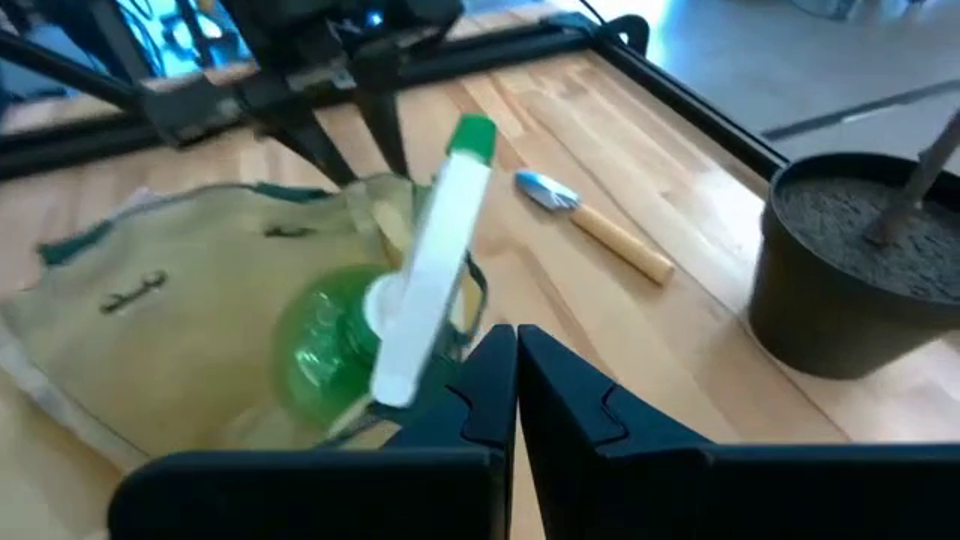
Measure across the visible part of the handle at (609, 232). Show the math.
Real size ≈ 9.3 cm
Edges: (576, 208), (670, 276)
Size in the image = √((670 − 576)² + (276 − 208)²) = 116 px
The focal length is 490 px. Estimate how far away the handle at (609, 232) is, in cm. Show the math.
Distance from the camera = focal length × real size / size in the image = 490 × 9.3 / 116 = 39.3 cm
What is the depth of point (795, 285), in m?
0.262
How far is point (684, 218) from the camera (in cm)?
40.5
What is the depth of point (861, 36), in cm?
247.7
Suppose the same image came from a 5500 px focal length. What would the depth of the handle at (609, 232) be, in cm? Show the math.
Distance from the camera = focal length × real size / size in the image = 5500 × 9.3 / 116 = 440.9 cm
